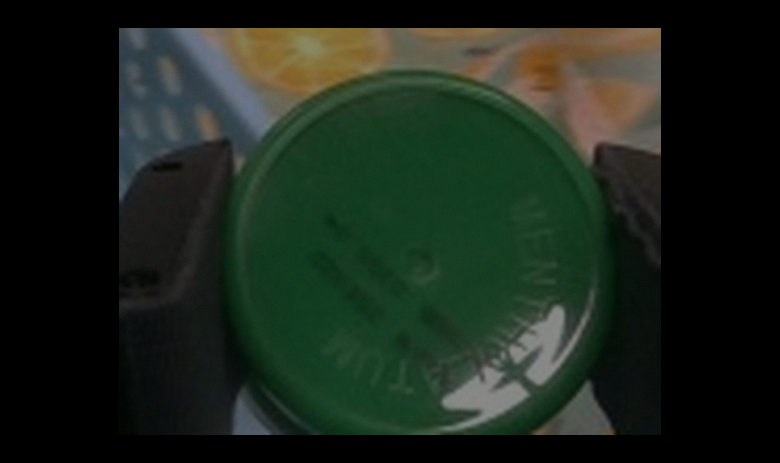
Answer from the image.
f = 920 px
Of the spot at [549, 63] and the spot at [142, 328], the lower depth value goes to the spot at [142, 328].
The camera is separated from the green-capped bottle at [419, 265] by 9 centimeters.
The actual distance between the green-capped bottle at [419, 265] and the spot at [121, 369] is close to 3 centimeters.
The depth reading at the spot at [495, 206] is 9 centimeters.
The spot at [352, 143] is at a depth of 9 centimeters.
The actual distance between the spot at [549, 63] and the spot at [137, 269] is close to 25 centimeters.
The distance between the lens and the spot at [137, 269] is 8 centimeters.
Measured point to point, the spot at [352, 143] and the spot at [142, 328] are 3 centimeters apart.
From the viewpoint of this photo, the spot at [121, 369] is 8 centimeters away.
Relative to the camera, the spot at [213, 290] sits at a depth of 8 centimeters.
